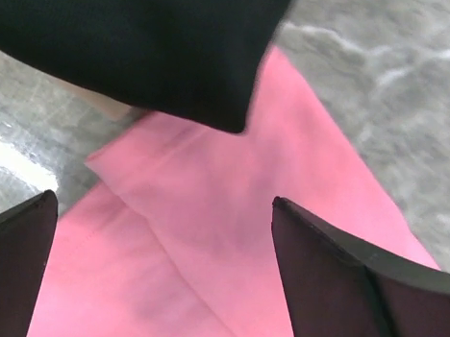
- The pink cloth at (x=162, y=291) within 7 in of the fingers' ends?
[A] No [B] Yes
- [B]
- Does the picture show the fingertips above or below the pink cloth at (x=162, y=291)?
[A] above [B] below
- [A]
